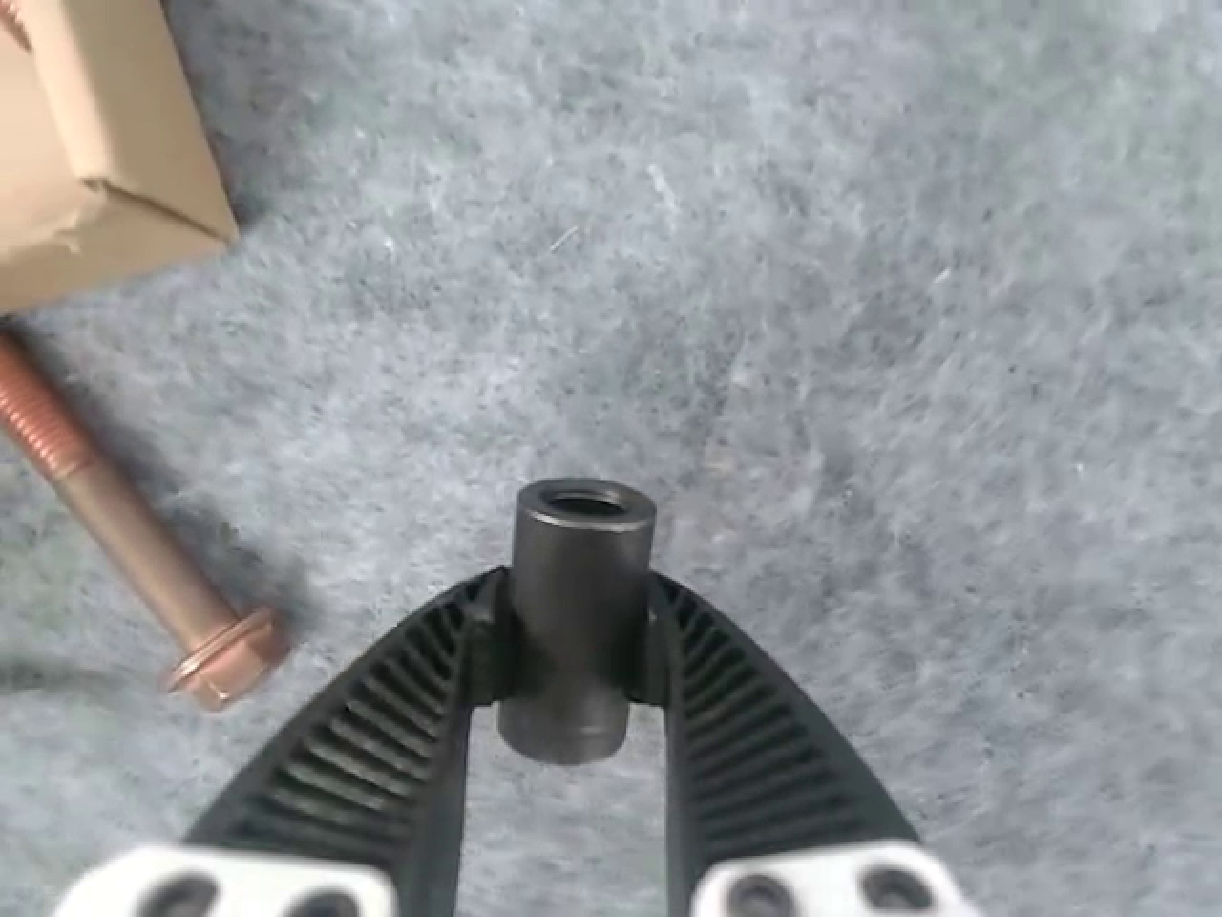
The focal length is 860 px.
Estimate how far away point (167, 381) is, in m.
0.152
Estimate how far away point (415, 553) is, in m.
0.154
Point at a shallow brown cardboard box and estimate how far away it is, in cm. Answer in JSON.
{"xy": [94, 172], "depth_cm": 10.8}
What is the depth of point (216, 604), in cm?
14.7
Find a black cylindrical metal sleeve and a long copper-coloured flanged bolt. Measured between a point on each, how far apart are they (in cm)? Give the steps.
Black cylindrical metal sleeve: pixel (581, 543), depth ≈ 11.5 cm
Long copper-coloured flanged bolt: pixel (113, 543), depth ≈ 14.5 cm
Gap across the image ≈ 7.9 cm
Depth gap = 14.5 - 11.5 = 3.0 cm
Distance = √(gap across the image² + depth gap²) = √(7.9² + 3.0²) = 8.5 cm
